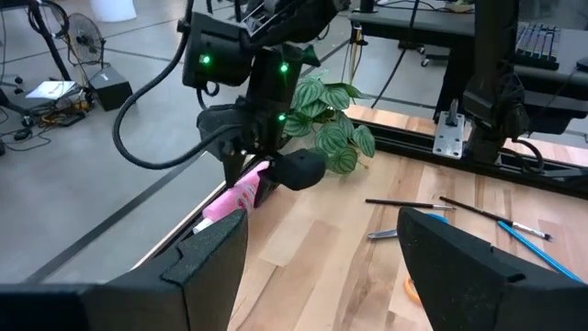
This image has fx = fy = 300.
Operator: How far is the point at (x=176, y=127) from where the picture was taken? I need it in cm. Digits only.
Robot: 245.1
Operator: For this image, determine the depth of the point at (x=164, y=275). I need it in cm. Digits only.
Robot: 6.0
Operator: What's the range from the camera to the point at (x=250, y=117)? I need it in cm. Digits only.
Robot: 35.4
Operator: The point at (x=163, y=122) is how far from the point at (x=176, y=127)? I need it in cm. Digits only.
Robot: 15.4
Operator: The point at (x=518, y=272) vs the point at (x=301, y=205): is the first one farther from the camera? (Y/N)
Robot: N
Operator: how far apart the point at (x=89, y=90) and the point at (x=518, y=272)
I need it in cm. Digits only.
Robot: 342.0
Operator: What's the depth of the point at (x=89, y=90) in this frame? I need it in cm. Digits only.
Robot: 274.8
